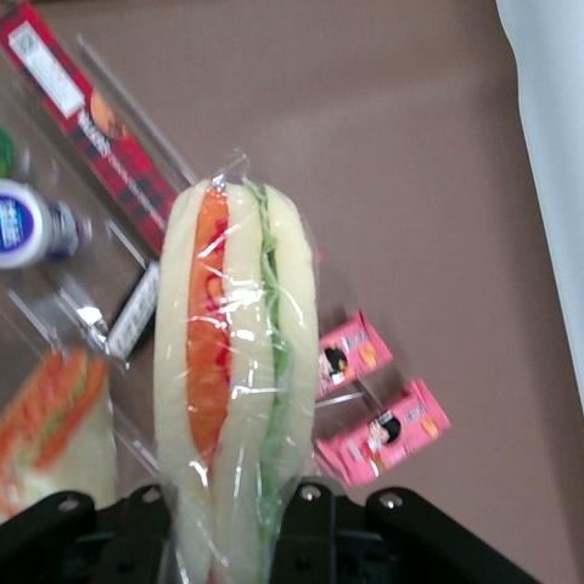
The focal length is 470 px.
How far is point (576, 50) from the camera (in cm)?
49.7
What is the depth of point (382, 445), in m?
0.45
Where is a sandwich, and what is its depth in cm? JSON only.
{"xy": [237, 313], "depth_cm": 14.2}
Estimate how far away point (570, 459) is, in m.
0.54
